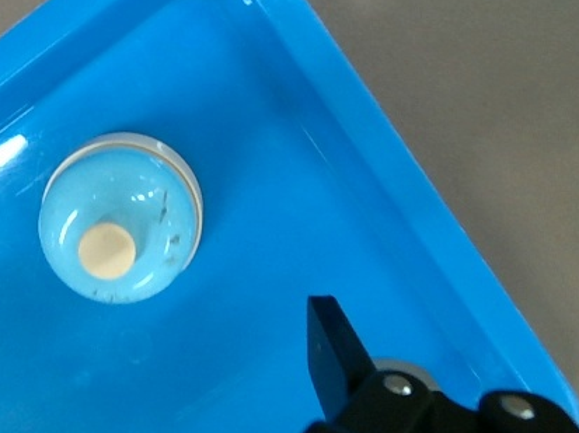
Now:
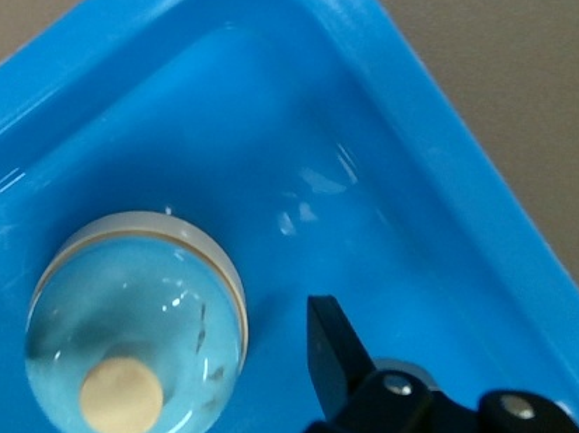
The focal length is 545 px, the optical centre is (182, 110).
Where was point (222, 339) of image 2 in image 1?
[179, 216]
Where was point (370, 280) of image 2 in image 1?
[295, 186]
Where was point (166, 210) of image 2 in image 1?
[144, 132]
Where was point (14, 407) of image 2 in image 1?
[30, 280]
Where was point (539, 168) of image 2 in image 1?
[421, 103]
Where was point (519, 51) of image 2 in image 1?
[407, 14]
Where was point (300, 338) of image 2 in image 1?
[243, 229]
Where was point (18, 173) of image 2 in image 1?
[33, 103]
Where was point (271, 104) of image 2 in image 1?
[221, 53]
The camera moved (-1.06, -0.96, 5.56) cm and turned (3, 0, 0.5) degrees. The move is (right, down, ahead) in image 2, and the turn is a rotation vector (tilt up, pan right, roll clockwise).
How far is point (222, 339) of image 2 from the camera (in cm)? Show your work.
In image 1: (179, 216)
Lens distortion: small
Corrected for the turn = (179, 216) rotated by (-3, 0, -0.5) degrees = (180, 246)
Parallax in y = 246 − 339 = -93 px
Pixels from centre = 246 − 110 = 136 px
Depth = (focal length × move down − pixels from centre × move ahead) ÷ parallax = (545 × (-0.96) − 136 × 5.56) ÷ (-93) = (-523.2 − 756.16) ÷ (-93) = -1279.36 ÷ (-93) = 13.8 cm
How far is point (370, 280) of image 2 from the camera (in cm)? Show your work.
In image 1: (295, 186)
Lens distortion: small
Corrected for the turn = (295, 186) rotated by (-3, 0, -0.5) degrees = (297, 214)
Parallax in x = 297 − 370 = -73 px
Pixels from centre = 297 − 182 = 115 px
Depth = (focal length × move right − pixels from centre × move ahead) ÷ parallax = (545 × (-1.06) − 115 × 5.56) ÷ (-73) = (-577.7 − 639.4) ÷ (-73) = -1217.1 ÷ (-73) = 16.7 cm
